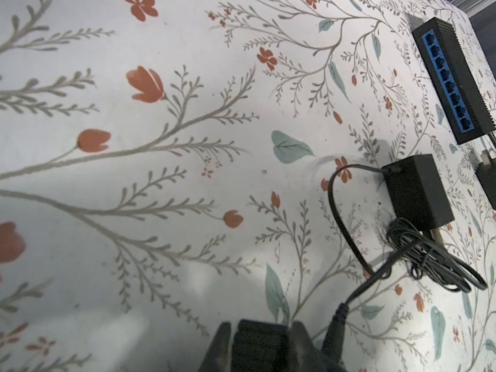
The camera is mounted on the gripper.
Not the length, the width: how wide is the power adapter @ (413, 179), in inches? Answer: 1.6
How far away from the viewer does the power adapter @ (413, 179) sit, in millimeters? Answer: 210
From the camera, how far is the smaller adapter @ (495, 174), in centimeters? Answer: 34.3
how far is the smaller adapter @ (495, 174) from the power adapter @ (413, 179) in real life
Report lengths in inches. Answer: 8.3
